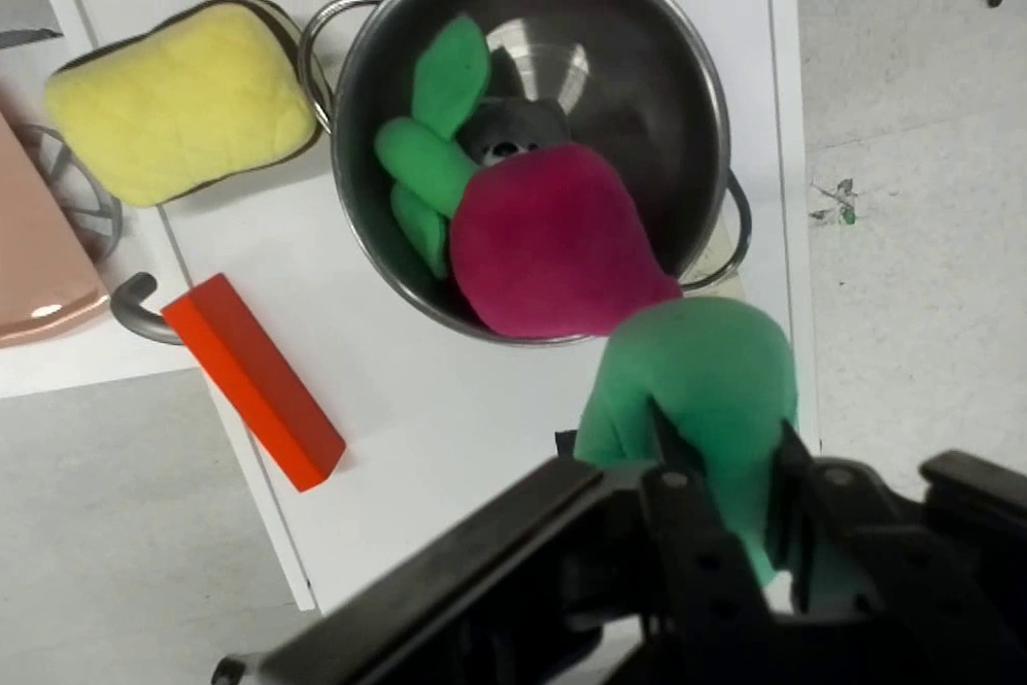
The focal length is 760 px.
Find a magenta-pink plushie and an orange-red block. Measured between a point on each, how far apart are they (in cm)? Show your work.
Magenta-pink plushie: at (556, 241), depth ≈ 21.6 cm
Orange-red block: at (255, 381), depth ≈ 29.4 cm
Offset across the image ≈ 12.7 cm
Depth offset = 29.4 - 21.6 = 7.8 cm
Distance = √(offset across the image² + depth offset²) = √(12.7² + 7.8²) = 14.9 cm
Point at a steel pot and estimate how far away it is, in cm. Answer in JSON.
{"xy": [648, 93], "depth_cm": 25.0}
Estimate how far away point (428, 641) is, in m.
0.090
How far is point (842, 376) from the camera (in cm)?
118.3
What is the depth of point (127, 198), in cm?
25.6
